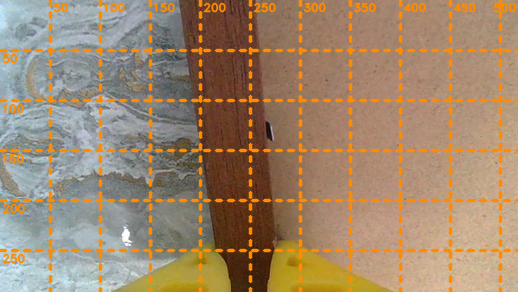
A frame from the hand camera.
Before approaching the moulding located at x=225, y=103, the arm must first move 6 mm left and 46 mm up.
